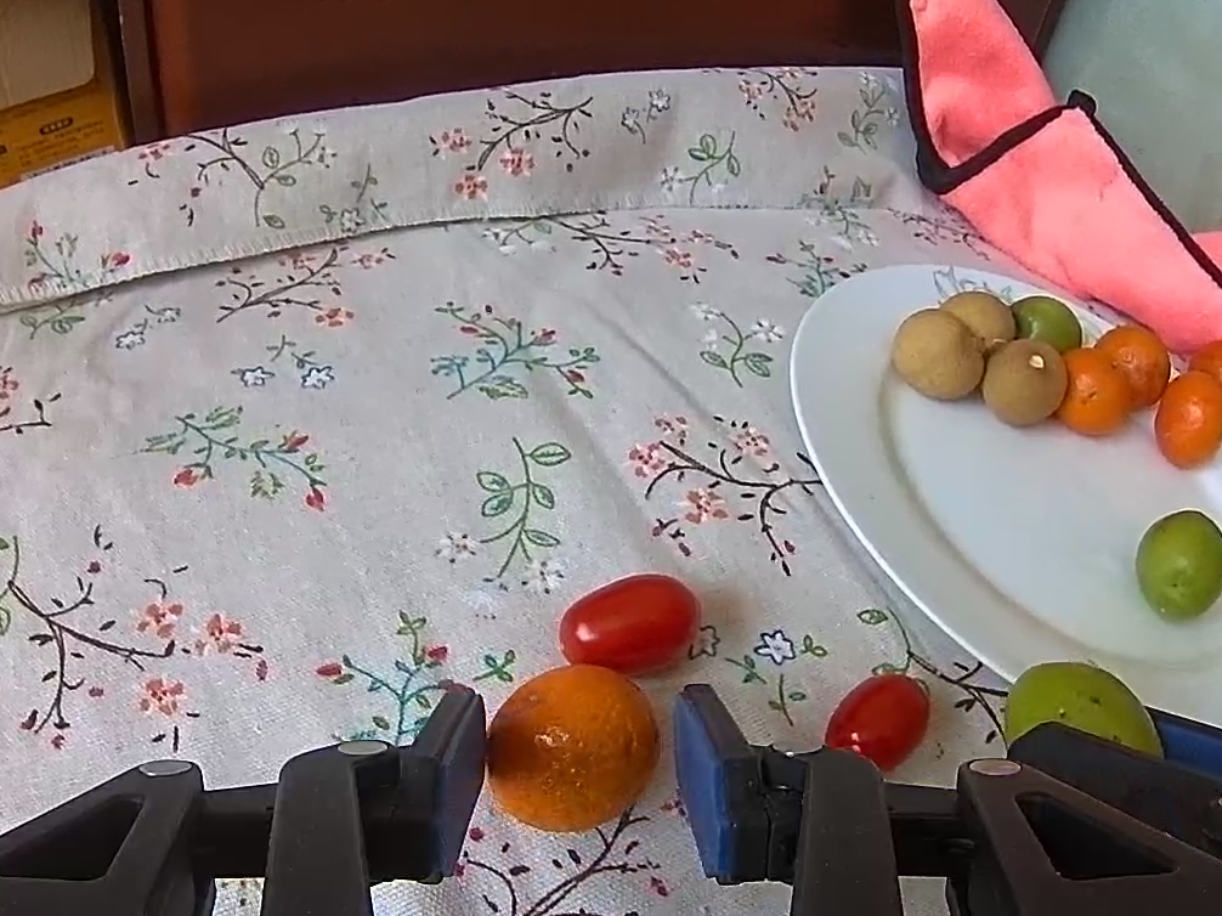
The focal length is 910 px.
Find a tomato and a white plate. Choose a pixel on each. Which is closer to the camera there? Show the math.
Tomato: pixel (634, 625), depth ~ 19.1 cm
White plate: pixel (1006, 531), depth ~ 23.7 cm
Compare the depths: 19.1 < 23.7
Answer: tomato
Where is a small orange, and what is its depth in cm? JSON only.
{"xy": [1194, 416], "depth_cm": 26.2}
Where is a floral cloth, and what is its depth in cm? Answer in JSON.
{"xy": [209, 448], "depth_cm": 22.5}
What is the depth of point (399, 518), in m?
0.222
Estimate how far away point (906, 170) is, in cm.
38.5
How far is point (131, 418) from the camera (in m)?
0.231
